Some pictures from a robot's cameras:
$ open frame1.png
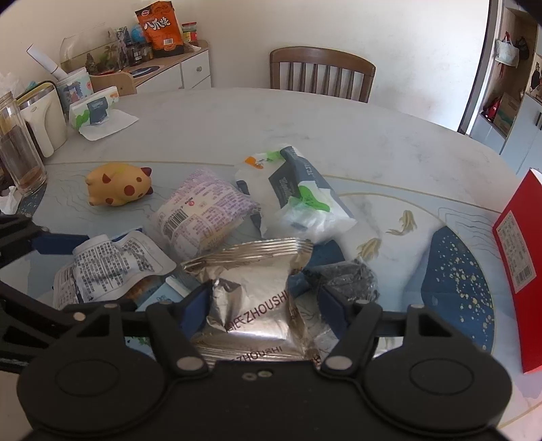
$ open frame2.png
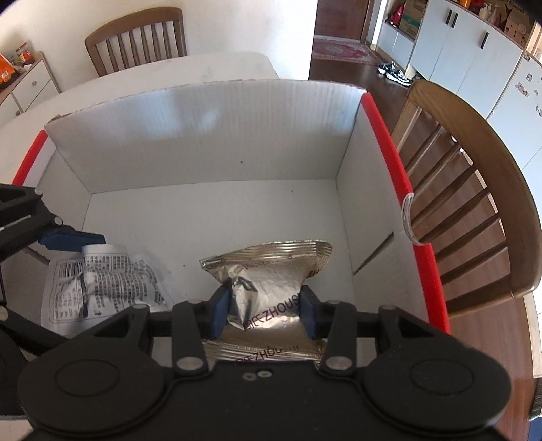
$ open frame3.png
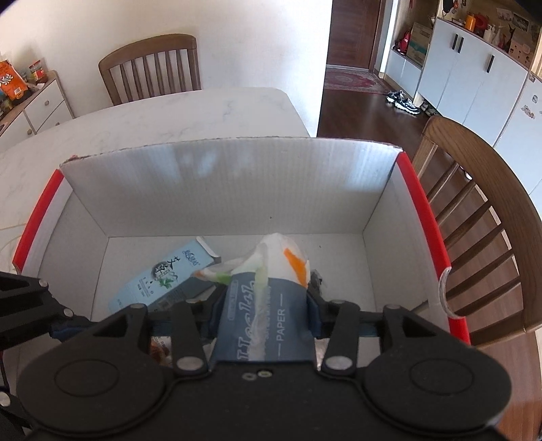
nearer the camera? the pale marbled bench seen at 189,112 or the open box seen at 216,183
The open box

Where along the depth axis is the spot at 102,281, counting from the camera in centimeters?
About 20.9 cm

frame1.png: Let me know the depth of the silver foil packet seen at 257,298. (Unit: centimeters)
About 13.4 cm

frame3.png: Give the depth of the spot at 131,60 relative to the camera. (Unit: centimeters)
About 77.3 cm

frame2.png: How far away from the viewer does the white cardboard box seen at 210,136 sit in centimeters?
About 18.7 cm

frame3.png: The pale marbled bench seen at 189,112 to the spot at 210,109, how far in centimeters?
About 3.5 cm

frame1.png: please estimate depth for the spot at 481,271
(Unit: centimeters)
About 20.1 cm

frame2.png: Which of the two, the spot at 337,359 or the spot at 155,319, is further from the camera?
The spot at 155,319

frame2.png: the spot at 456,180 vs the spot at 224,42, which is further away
The spot at 224,42

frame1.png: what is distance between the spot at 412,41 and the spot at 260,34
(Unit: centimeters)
About 66.9 cm

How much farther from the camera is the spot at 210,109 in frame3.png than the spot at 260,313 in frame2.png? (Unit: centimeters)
24.7 cm

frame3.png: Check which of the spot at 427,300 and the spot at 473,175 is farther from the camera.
The spot at 473,175

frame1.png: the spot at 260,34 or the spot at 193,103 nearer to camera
The spot at 193,103

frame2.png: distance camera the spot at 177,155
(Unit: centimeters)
About 20.1 cm

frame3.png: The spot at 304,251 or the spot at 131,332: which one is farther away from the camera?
The spot at 304,251

